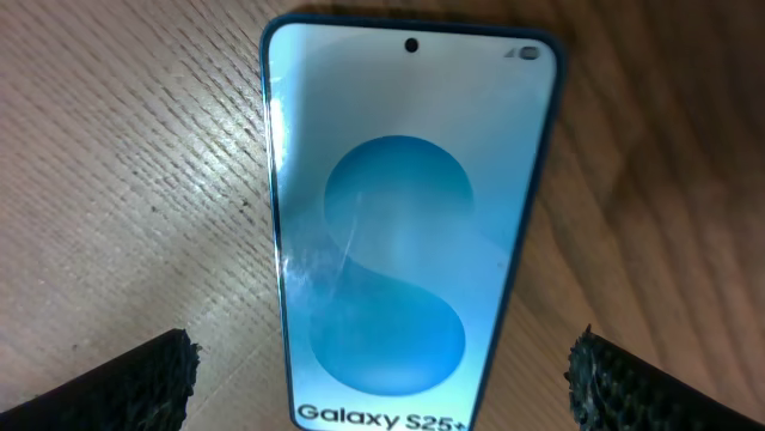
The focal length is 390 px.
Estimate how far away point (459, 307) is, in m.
0.129
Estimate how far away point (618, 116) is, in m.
0.108
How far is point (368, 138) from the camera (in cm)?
10.5
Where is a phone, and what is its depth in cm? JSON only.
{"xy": [412, 103], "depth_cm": 10.1}
